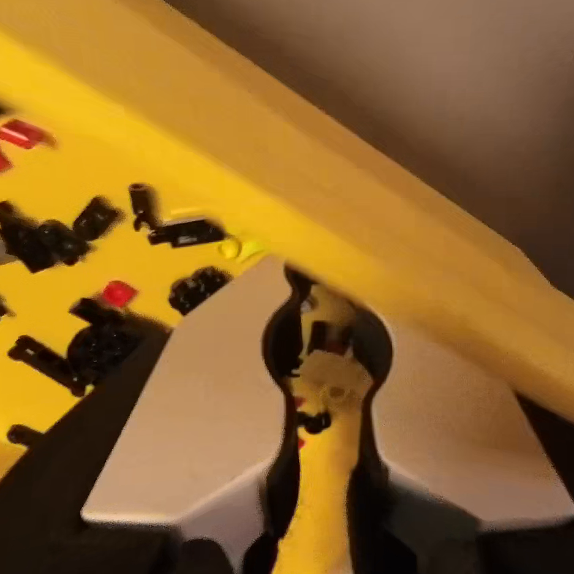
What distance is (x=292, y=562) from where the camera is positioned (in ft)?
0.664

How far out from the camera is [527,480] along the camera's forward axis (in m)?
0.066

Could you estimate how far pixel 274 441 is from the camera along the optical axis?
7.4 centimetres

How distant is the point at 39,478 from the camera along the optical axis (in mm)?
72

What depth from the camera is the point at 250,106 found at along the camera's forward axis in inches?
2.96

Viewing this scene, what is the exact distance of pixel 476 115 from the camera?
13.2cm

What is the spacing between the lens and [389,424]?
76 millimetres

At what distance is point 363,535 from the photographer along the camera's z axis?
179mm

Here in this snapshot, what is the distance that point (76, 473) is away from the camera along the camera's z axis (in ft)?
0.237

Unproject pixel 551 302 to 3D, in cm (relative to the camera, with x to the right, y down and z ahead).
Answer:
(4.9, 0.3, 8.6)
